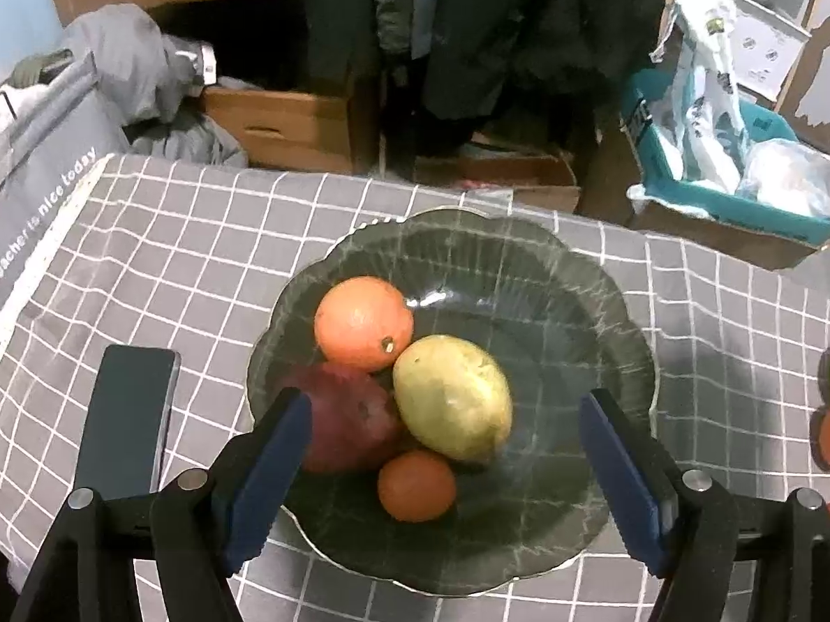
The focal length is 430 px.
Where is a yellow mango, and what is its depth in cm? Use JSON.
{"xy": [452, 397], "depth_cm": 22.0}
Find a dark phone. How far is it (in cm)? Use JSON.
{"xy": [128, 422], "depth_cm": 23.6}
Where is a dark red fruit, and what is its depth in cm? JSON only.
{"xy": [345, 425], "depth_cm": 20.7}
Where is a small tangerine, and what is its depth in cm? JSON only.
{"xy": [416, 486], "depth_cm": 21.0}
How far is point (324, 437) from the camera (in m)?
0.202
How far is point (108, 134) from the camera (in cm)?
36.8
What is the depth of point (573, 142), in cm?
78.1
